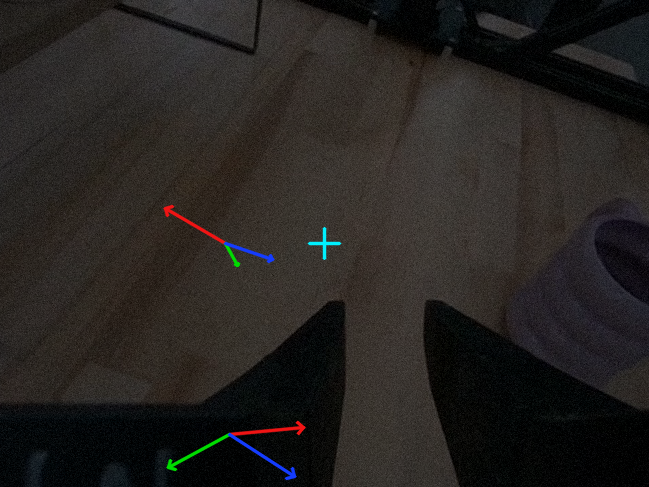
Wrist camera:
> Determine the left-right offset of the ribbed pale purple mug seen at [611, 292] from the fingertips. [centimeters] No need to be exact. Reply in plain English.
About 14 centimetres right, I think.
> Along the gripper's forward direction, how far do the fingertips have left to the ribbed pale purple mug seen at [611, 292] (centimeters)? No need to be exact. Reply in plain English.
13 centimetres ahead.
